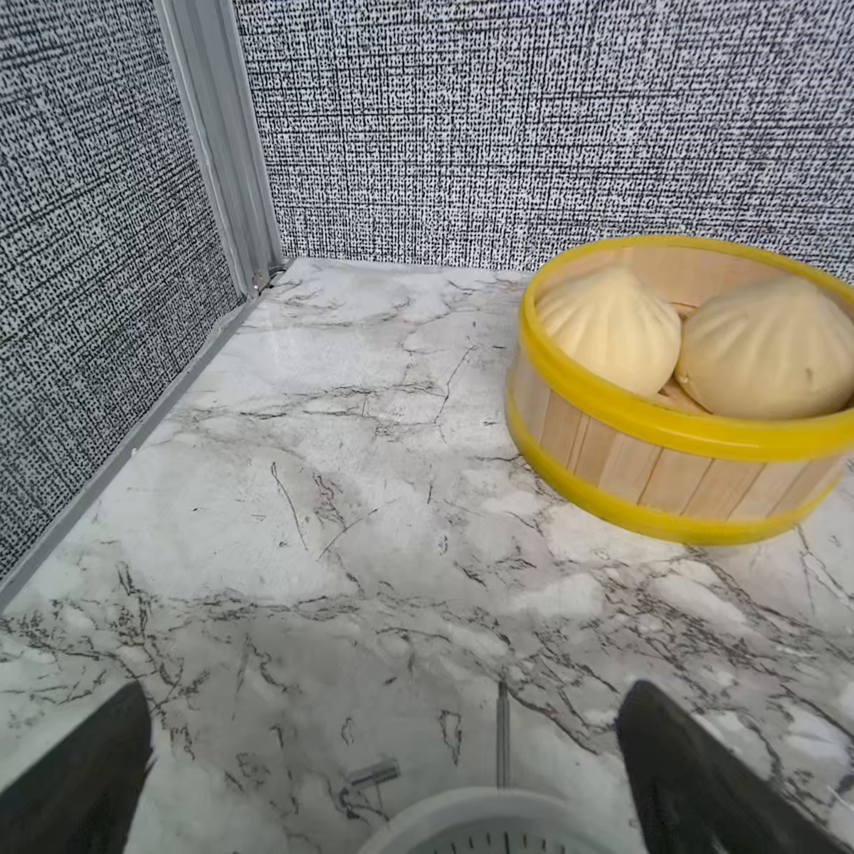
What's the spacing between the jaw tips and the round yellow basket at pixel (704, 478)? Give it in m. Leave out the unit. 0.169
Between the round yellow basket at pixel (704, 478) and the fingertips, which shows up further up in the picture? the round yellow basket at pixel (704, 478)
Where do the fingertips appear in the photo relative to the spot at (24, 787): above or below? above
